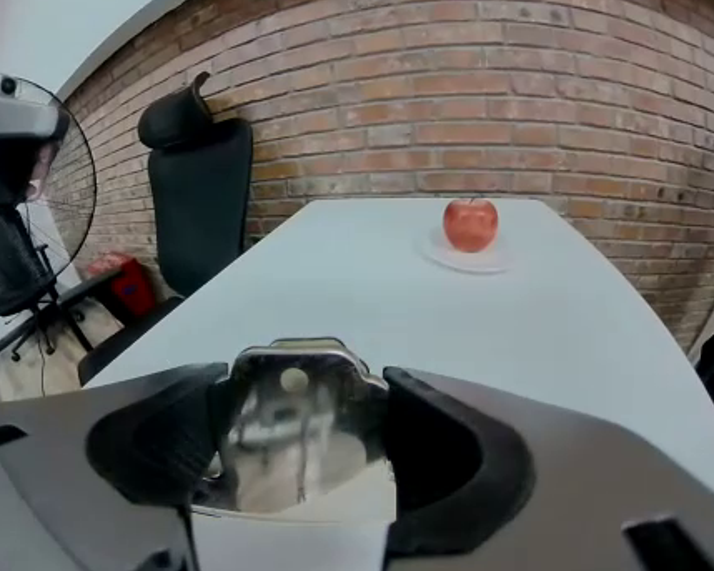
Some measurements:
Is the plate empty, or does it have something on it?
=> It has something on it.
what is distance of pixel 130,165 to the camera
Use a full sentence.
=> The z-distance from the camera to pixel 130,165 is 739 mm.
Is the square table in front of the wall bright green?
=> No, the table is white.
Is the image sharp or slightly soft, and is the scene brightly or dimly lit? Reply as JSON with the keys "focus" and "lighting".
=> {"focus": "slightly soft", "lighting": "bright"}
